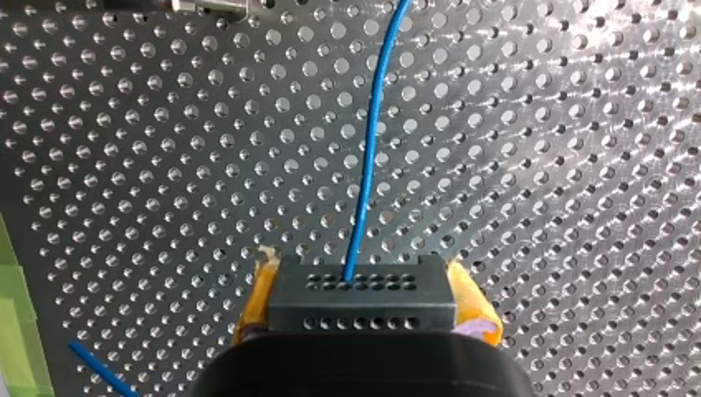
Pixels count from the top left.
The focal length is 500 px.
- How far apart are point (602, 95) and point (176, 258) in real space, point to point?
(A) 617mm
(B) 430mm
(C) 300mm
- C
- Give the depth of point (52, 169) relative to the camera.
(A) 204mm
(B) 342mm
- B
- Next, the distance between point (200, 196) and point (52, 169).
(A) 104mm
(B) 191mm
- A
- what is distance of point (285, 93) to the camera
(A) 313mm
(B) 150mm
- A
